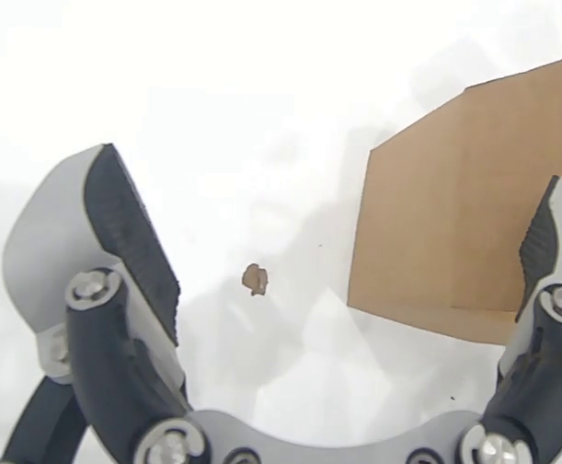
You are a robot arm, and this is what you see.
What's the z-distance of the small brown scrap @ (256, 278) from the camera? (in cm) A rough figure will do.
20
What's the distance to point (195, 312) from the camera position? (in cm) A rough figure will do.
19
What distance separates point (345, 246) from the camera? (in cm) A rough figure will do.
22
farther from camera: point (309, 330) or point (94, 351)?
point (309, 330)
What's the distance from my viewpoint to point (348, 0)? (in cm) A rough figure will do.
24
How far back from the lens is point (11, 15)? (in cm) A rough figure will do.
18
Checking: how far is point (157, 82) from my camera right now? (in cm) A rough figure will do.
20
